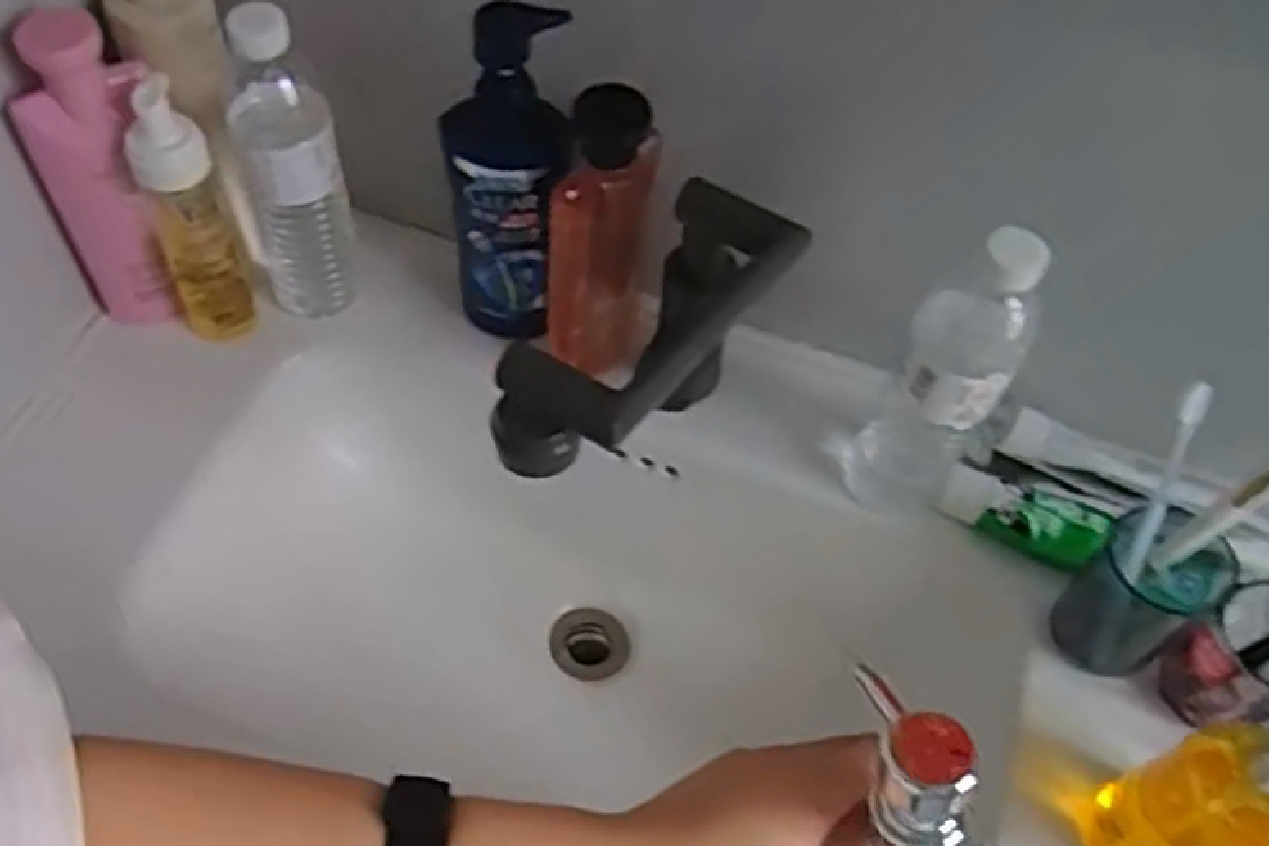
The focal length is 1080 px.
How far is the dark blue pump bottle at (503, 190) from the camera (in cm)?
68.4
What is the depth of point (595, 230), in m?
0.669
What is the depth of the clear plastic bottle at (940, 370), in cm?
64.5
